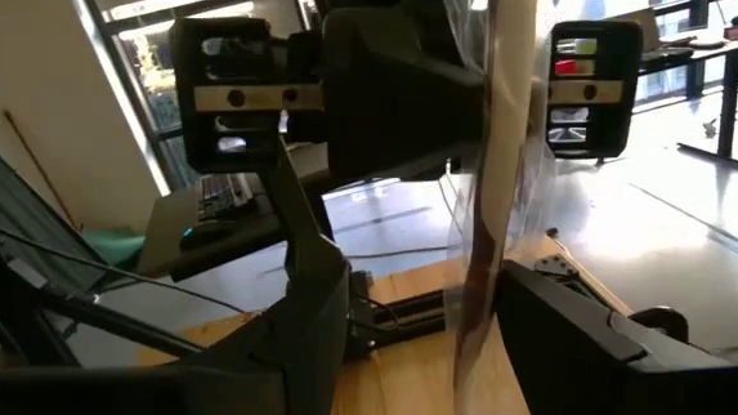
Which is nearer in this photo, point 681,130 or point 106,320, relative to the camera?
point 106,320

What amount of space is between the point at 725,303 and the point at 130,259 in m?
3.576

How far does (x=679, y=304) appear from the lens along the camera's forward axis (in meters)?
1.631

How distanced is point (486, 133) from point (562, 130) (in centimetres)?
11.3

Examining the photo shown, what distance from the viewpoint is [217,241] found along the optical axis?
95.6 cm

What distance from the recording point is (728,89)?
2410mm

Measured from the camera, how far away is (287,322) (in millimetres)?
70

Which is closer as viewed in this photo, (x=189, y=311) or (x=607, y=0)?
(x=189, y=311)

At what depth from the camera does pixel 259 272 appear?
8.584ft

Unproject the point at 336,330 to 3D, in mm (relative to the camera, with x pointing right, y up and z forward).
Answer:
(-7, -26, 89)

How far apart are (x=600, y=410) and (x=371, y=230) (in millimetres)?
2767

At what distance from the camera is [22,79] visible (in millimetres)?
2998

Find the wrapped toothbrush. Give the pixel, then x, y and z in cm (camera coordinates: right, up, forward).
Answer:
(491, 230), at (2.8, -0.5, 9.5)

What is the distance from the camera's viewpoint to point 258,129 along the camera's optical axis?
0.176 m

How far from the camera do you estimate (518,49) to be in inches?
3.21

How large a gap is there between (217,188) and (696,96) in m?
4.215

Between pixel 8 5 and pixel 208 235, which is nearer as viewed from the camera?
pixel 208 235

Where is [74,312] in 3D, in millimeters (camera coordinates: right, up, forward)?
(-377, -134, 548)
